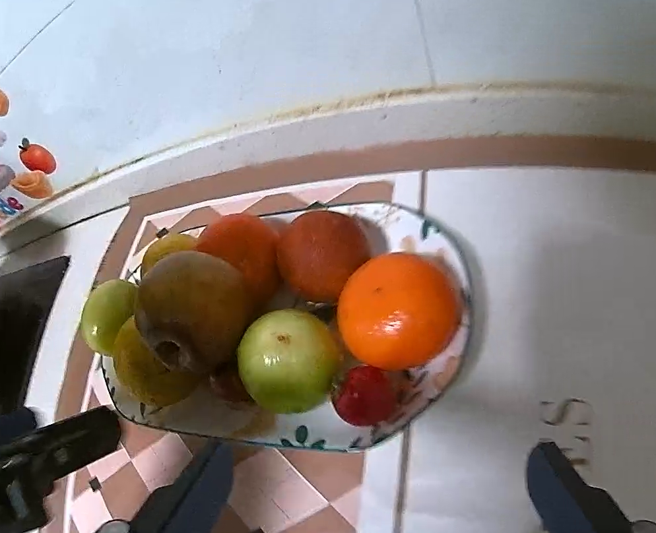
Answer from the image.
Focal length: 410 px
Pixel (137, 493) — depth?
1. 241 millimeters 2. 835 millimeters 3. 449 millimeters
1
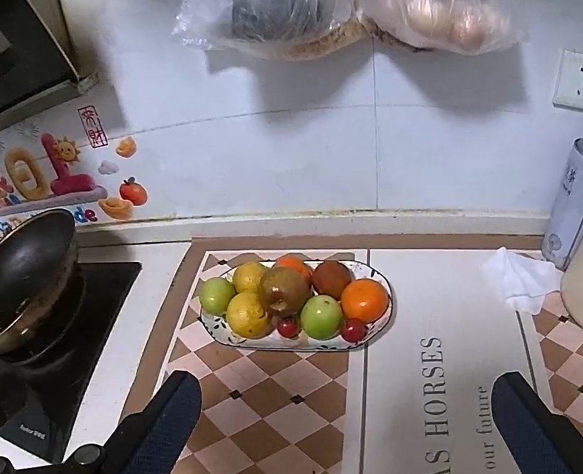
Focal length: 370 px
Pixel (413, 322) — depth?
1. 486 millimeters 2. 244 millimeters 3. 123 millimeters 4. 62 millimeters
1
